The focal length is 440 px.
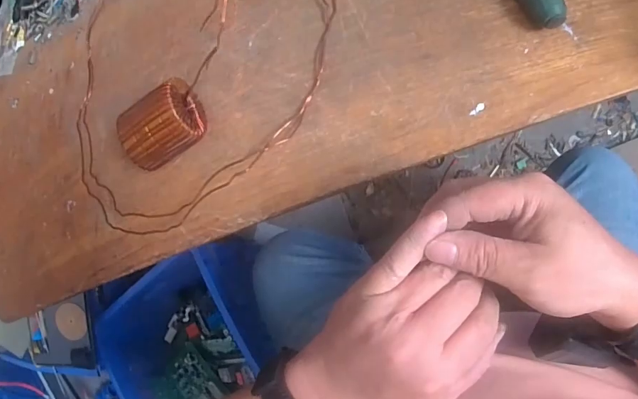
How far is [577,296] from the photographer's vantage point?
0.185 metres

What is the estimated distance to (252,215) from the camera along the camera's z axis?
14.48 inches

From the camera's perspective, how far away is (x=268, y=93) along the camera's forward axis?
37.4cm

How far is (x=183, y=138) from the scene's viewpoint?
35.1cm

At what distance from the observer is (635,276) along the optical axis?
0.183 metres

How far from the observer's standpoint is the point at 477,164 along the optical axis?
1.012 m

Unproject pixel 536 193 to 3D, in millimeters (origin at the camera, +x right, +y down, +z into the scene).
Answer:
(105, -3, 195)

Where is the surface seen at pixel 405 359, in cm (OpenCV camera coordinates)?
(3.8, 7.7, 20.0)

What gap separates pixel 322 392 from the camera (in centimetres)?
23.9

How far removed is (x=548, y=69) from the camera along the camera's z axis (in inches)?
12.05

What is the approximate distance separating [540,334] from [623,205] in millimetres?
307

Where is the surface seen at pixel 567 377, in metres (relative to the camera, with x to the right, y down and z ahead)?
(0.159, 0.126, 0.245)

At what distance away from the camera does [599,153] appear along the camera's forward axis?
49.6cm
